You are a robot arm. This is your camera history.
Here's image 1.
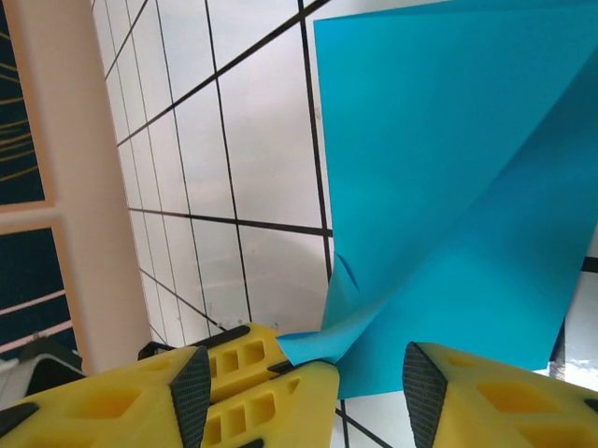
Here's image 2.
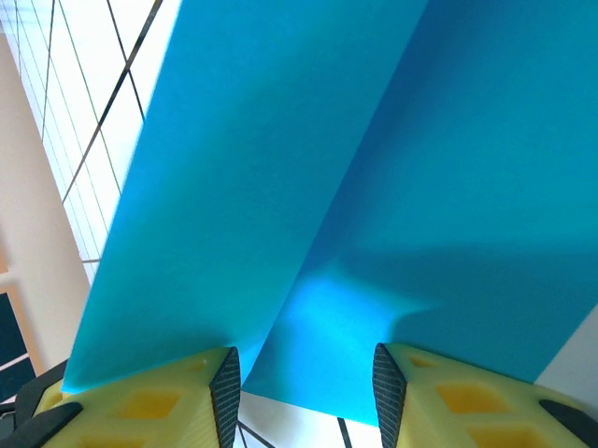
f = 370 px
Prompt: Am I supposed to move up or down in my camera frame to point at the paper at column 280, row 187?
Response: Up, in the image.

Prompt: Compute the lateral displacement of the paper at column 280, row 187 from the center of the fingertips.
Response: About 0.2 in left, I think.

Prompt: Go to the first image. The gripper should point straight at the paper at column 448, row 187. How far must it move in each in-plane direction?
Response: 1.8 in right and 1.2 in up, roughly.

